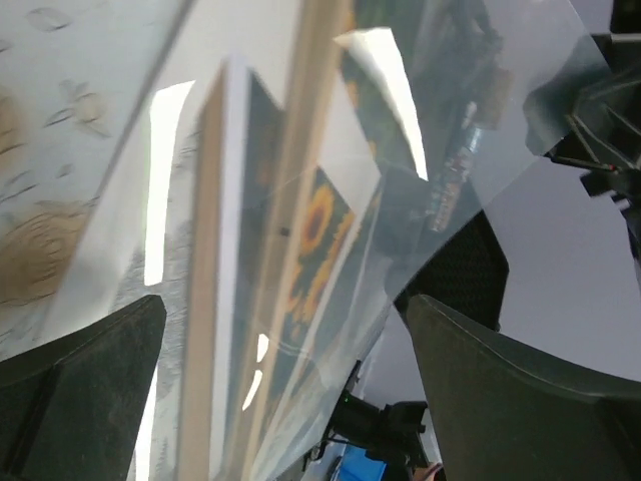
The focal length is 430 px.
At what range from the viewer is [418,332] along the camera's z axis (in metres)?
0.140

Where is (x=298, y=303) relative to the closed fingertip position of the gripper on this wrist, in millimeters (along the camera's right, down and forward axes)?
(-6, 29, 191)

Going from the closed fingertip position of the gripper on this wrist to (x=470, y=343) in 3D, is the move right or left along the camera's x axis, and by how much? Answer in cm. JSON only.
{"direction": "right", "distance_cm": 4.6}

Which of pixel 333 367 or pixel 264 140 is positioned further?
pixel 333 367

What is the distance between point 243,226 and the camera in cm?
21.7

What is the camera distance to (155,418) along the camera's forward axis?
202mm

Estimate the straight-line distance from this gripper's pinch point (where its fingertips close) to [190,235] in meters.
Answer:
0.058

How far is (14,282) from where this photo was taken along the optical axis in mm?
112

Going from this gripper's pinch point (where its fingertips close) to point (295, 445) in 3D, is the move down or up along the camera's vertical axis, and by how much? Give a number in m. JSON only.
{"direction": "down", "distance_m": 0.226}

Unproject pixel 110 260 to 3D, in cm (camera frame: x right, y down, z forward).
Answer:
(-7.1, 0.7, 14.2)

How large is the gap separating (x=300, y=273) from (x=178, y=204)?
0.168 meters

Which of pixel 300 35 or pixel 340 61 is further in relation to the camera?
pixel 340 61

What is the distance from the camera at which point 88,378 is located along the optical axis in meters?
0.090

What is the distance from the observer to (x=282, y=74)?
201 millimetres

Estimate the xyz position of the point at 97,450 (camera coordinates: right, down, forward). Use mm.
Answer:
(-51, 48, 93)

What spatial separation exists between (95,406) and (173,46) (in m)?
0.108

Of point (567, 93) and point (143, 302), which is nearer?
point (143, 302)

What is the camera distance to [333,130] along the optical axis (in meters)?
0.279

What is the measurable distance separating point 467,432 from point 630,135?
30.3 centimetres

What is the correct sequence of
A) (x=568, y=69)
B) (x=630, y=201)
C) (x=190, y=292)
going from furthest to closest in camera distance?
1. (x=630, y=201)
2. (x=568, y=69)
3. (x=190, y=292)

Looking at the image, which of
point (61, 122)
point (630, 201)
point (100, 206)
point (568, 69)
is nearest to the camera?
point (61, 122)

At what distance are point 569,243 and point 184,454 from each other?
734 millimetres

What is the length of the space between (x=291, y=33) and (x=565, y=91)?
237 mm

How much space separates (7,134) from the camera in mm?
98

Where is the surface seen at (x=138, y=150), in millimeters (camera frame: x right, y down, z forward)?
(-59, -29, 137)

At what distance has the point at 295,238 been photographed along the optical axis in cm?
28.6

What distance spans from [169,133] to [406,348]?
893mm
